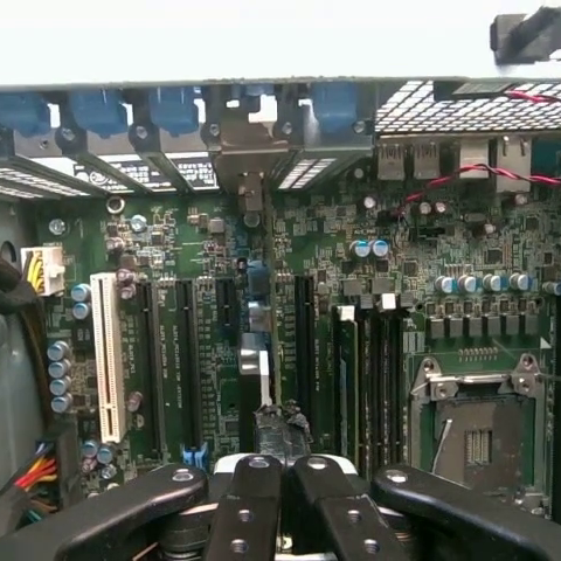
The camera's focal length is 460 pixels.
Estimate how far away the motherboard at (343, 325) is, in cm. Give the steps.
Real size ~ 27.4 cm
Edge pixels: (47, 313), (555, 335)
Apparent size = sqrt((555 - 47)**2 + (335 - 313)**2) = 508 px
Depth = focal length * real size / apparent size = 460 * 27.4 / 508 = 24.8 cm
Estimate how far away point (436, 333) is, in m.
0.244
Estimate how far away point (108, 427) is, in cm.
23.1
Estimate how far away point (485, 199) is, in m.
0.241
